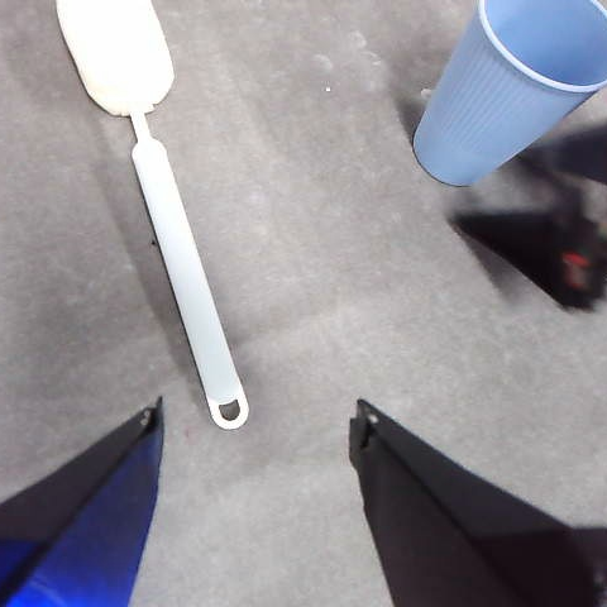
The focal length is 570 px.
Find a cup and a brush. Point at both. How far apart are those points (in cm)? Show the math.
Cup: pixel (515, 89), depth ~ 28.0 cm
Brush: pixel (176, 242), depth ~ 30.8 cm
Offset in the image plane ~ 18.3 cm
Depth offset = 30.8 - 28.0 = 2.8 cm
Distance = sqrt(offset in the image plane**2 + depth offset**2) = sqrt(18.3**2 + 2.8**2) = 18.5 cm
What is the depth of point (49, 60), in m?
0.361
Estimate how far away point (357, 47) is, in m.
0.416
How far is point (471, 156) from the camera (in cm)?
33.8
